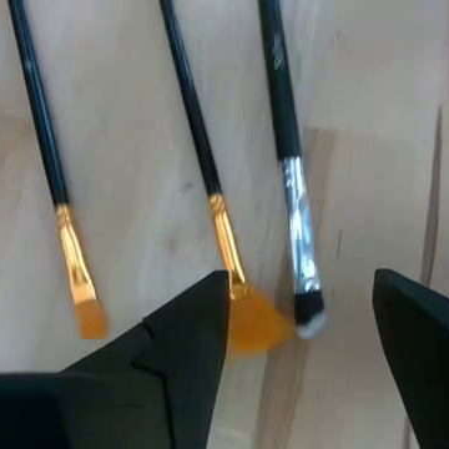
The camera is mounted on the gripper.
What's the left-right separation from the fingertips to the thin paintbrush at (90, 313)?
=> 6.7 centimeters left, roughly.
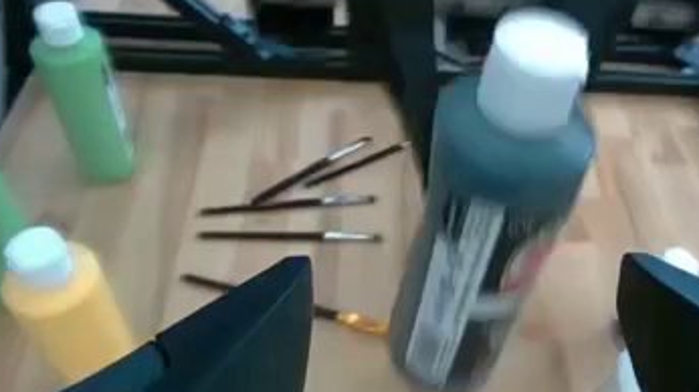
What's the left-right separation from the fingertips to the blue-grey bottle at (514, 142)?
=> 1.5 centimeters right, roughly.
